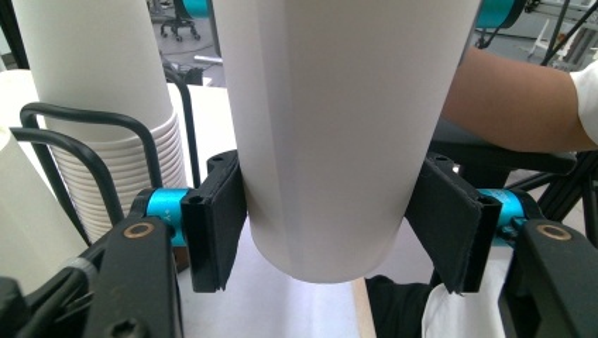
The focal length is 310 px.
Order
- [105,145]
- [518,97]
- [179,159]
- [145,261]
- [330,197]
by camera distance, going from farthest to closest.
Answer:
[518,97] > [179,159] > [105,145] > [330,197] > [145,261]

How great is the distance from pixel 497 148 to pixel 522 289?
0.312 meters

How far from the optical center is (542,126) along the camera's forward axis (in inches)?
11.53

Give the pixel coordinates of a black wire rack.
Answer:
(85, 114)

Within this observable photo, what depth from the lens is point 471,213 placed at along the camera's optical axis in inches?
2.85

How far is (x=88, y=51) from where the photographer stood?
0.147 meters

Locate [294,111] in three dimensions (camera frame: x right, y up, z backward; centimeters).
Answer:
(-0.1, 1.2, -6.4)

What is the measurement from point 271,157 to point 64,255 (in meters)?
0.118

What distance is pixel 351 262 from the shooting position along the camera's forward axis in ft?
0.306

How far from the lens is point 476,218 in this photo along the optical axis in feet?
0.234

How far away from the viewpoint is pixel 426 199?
92 millimetres

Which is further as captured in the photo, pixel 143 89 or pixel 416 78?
pixel 143 89

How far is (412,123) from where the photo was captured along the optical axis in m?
0.069

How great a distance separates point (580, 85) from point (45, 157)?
433 millimetres

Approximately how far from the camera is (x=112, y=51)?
0.152 meters

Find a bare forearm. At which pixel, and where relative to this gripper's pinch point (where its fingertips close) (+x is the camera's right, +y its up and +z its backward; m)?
[515,99], offset (0.192, 0.073, -0.170)

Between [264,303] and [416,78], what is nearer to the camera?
[416,78]

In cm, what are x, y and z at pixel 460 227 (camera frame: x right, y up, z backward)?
(4.0, -1.5, -7.6)

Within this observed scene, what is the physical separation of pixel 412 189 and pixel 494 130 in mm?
269
